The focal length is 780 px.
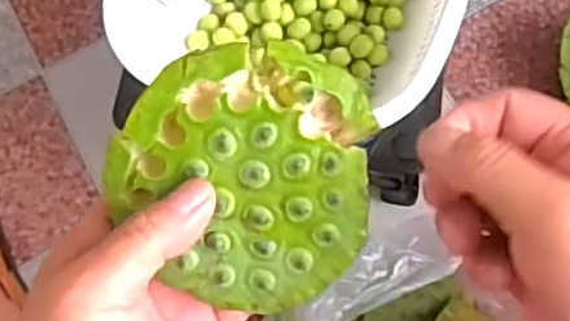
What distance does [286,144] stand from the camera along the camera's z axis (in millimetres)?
316

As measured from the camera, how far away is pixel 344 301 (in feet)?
1.57

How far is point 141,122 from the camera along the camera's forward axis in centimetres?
32.0

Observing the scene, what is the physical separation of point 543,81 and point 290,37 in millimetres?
324

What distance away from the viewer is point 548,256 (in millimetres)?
274

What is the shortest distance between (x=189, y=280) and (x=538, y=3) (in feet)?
2.13

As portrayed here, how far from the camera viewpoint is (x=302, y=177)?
31.9 centimetres

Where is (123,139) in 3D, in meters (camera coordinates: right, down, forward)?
(-0.065, -0.009, 0.324)

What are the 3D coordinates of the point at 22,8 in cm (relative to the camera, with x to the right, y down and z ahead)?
(-30.0, -17.6, 90.6)

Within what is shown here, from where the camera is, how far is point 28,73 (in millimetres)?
888

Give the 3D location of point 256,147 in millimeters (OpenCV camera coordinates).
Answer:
(-11, -6, 316)

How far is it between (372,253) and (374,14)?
0.788 feet

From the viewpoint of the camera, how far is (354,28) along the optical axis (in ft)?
2.10

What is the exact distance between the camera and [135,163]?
32.8 centimetres

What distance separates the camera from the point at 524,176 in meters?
0.28

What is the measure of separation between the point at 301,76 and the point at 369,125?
0.04m
